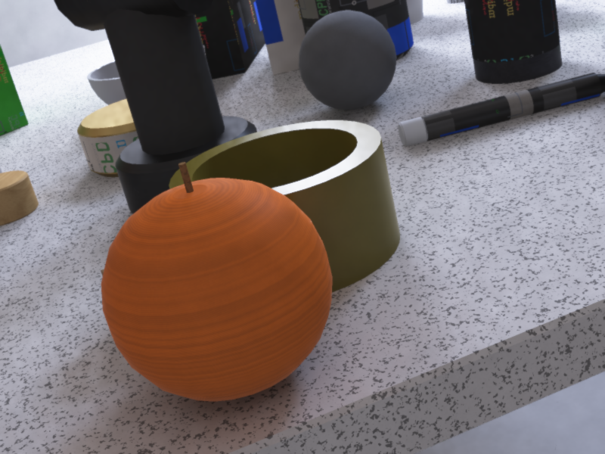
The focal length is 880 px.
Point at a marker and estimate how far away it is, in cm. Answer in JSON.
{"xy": [501, 109], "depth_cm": 50.9}
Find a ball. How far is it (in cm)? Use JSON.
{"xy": [347, 60], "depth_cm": 56.9}
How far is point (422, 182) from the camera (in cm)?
45.9
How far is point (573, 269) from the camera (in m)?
0.342
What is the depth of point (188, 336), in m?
0.273
